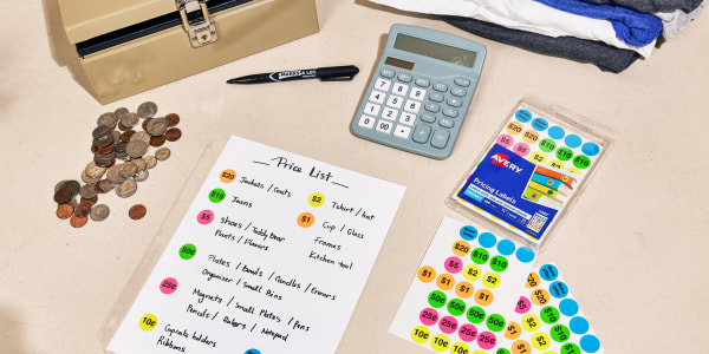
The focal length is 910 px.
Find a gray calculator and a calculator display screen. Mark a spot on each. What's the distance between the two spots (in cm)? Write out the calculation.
Gray calculator: pixel (420, 91), depth ~ 105.5 cm
Calculator display screen: pixel (435, 50), depth ~ 107.0 cm
Offset across the image ~ 5.4 cm
Depth offset = 107.0 - 105.5 = 1.5 cm
Straight-line distance = sqrt(offset across the image**2 + depth offset**2) = sqrt(5.4**2 + 1.5**2) = 5.6 cm
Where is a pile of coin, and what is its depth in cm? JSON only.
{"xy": [117, 162], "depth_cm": 105.7}
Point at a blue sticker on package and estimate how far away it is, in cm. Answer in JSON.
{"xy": [511, 191], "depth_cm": 100.5}
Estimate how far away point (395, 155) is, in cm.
104.2
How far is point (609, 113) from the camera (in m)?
1.059
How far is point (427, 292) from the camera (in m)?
0.958
